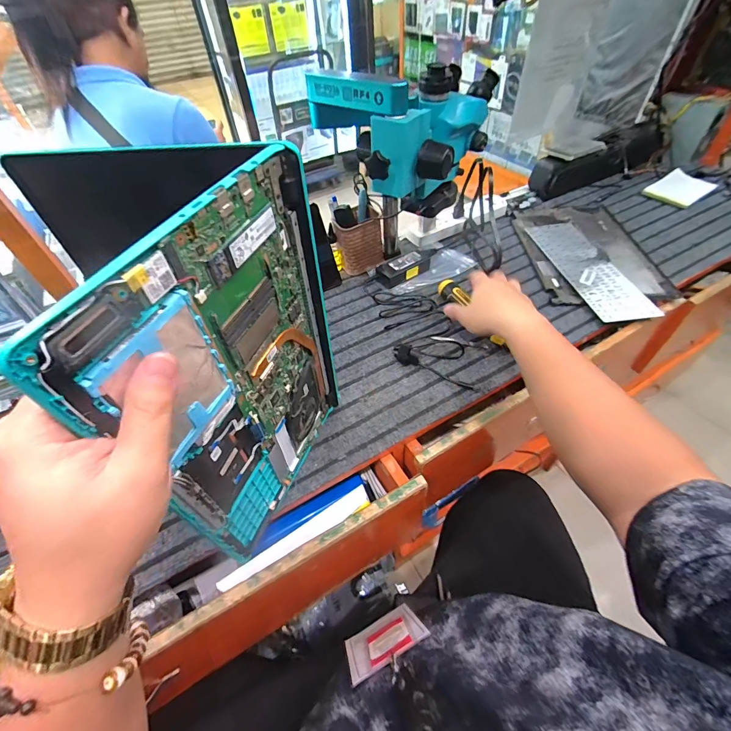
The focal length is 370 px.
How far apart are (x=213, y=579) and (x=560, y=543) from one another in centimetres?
54.7

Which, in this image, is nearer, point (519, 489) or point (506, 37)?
point (519, 489)

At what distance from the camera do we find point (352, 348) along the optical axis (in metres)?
0.63

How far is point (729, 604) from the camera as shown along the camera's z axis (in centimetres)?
24.3

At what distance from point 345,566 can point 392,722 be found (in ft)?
1.00

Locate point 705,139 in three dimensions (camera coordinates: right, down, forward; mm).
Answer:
(896, -597, 964)

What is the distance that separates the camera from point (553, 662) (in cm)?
29.2

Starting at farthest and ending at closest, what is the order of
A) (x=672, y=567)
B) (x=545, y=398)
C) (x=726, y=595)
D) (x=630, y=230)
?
(x=630, y=230) → (x=545, y=398) → (x=672, y=567) → (x=726, y=595)

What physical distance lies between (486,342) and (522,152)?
1.88 meters

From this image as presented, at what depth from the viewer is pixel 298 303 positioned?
14.43 inches

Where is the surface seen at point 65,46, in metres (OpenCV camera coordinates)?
(-0.656, -0.698, 0.799)

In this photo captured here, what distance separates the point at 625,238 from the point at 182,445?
90.4 centimetres

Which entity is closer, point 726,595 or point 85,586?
point 85,586

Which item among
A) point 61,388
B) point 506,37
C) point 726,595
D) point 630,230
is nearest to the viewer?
point 61,388

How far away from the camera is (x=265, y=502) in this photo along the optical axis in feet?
1.40

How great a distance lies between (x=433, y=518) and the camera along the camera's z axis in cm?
92.7

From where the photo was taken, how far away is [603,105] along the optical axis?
47.10 inches

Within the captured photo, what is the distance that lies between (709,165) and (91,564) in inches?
57.94

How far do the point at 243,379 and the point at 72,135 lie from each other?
95.2cm

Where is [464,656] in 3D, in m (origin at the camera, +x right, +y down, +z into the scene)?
(0.095, 0.280, 0.351)

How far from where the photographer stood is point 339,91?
51.0 cm

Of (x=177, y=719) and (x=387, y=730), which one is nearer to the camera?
(x=387, y=730)

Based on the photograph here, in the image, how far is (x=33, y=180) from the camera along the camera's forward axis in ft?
1.00
